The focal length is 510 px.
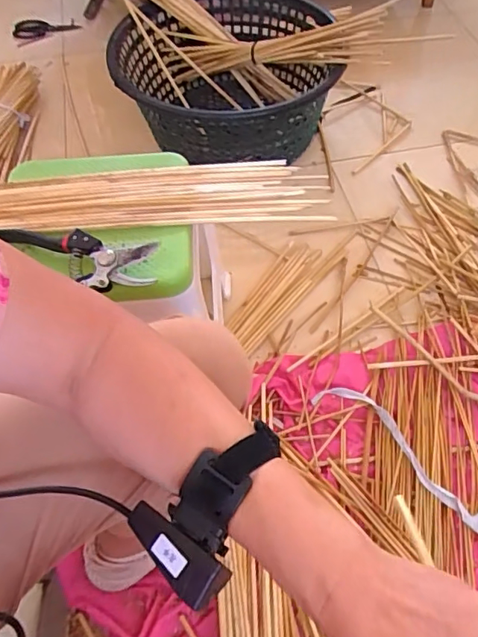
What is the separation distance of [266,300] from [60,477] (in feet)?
2.001

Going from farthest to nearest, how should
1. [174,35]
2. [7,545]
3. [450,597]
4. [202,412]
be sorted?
[174,35] → [7,545] → [202,412] → [450,597]

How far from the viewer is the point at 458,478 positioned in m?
0.763

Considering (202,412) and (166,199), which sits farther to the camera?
(166,199)

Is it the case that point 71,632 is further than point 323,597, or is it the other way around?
point 71,632

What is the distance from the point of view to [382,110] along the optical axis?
1328mm

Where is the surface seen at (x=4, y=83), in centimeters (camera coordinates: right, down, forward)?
(-59.3, -60.1, 135.1)

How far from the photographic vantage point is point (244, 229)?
3.497ft

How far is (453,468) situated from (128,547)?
0.484 meters

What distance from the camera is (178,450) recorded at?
31.7cm

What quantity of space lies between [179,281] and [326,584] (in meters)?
0.399

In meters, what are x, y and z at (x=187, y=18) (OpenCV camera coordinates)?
(-0.120, -0.714, 1.211)

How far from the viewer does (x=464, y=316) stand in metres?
0.900

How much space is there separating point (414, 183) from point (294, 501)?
0.995m

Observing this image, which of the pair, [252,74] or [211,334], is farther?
[252,74]

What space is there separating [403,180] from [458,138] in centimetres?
23.6

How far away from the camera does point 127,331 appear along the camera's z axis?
34.3 centimetres

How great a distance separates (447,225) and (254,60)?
573mm

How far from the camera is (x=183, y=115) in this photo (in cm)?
96.6

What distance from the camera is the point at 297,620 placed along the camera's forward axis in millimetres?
673

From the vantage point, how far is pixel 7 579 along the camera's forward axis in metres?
0.436

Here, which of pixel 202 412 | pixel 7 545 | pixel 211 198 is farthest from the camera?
pixel 211 198

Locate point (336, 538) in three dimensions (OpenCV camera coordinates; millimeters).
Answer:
(56, 124, 289)
